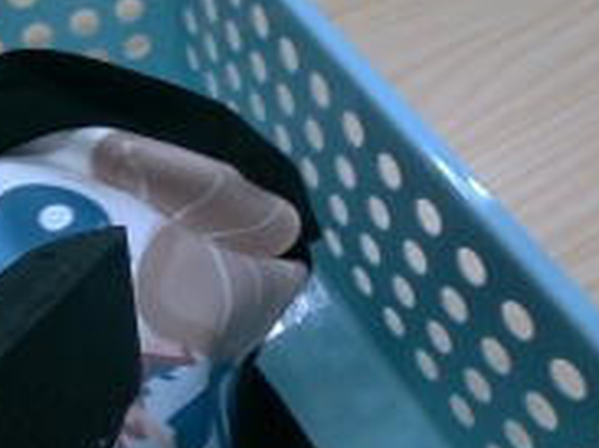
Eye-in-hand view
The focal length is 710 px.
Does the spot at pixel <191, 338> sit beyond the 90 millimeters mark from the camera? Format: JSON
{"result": true}
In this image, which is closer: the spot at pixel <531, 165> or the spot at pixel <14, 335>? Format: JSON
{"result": "spot at pixel <14, 335>"}
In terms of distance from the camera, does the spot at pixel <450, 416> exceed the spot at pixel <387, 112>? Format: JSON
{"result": true}
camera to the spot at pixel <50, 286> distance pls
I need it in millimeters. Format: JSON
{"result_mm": 80}
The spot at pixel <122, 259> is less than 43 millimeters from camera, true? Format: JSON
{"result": false}
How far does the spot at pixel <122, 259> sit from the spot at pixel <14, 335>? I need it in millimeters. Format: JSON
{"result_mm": 23}
